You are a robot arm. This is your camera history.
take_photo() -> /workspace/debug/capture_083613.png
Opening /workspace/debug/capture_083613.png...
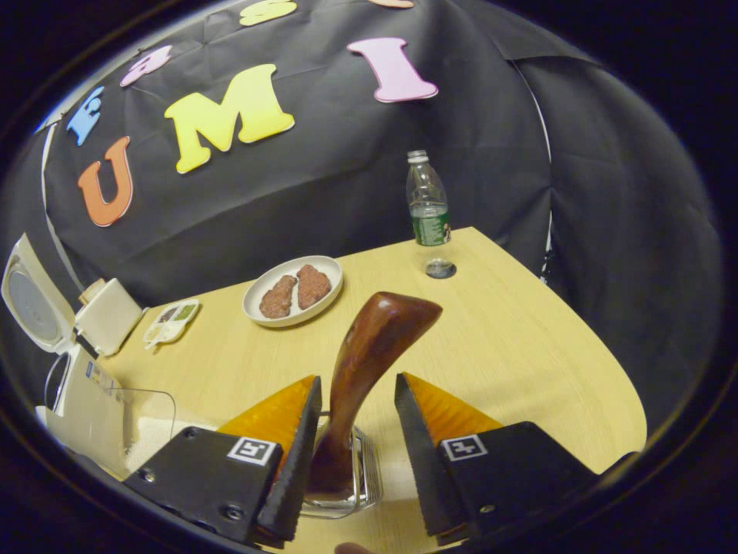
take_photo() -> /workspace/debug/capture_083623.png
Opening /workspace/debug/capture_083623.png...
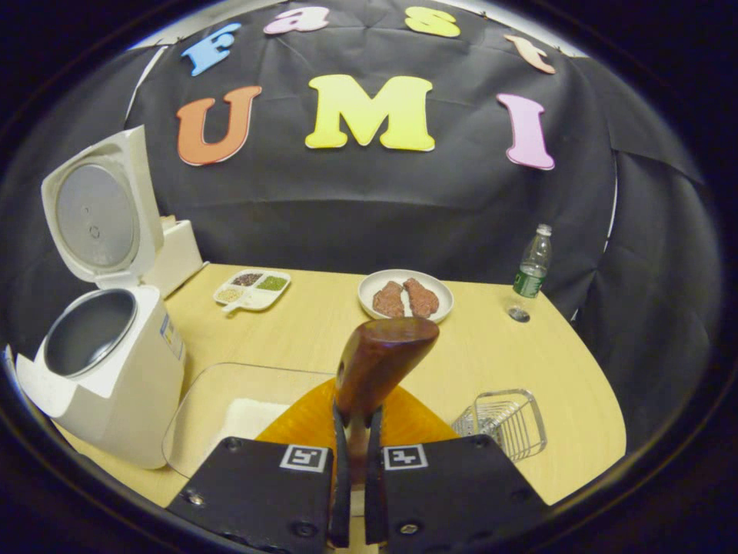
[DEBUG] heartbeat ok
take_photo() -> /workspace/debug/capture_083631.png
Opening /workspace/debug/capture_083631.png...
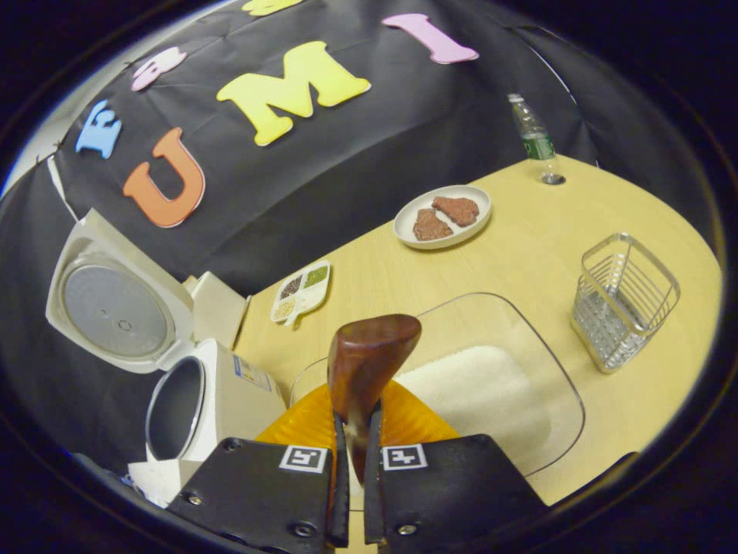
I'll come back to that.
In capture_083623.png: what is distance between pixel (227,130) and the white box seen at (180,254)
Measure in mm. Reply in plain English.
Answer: Approximately 433 mm.
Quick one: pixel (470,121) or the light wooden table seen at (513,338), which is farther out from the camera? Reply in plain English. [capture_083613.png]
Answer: The more distant is pixel (470,121).
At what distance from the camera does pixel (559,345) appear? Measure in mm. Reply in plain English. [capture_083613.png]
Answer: The camera is 218 mm from pixel (559,345).
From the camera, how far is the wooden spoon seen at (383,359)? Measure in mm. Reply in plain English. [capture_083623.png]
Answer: About 77 mm.
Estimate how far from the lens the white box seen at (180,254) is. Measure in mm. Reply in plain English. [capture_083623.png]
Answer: Around 496 mm.
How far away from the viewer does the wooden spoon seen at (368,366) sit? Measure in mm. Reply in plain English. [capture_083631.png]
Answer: About 80 mm from the camera.
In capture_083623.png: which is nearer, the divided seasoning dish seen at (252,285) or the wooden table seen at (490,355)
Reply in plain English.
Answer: The wooden table is nearer.
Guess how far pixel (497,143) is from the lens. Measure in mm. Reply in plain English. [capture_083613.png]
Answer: About 550 mm from the camera.
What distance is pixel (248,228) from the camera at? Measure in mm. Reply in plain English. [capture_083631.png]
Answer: It's about 636 mm away.
